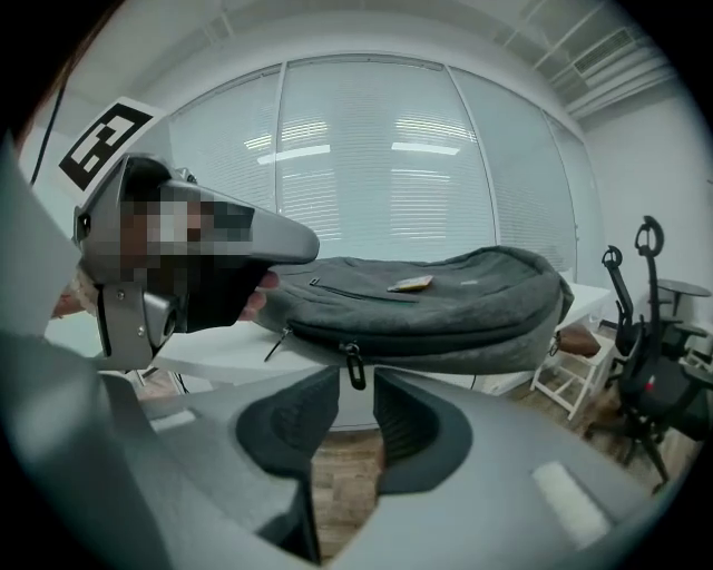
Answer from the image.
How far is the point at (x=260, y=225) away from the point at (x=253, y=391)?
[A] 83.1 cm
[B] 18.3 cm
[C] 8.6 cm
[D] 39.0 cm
[C]
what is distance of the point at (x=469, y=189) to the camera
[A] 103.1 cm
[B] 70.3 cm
[B]
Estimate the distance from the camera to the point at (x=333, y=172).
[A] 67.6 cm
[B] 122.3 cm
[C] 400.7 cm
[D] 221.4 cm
[A]
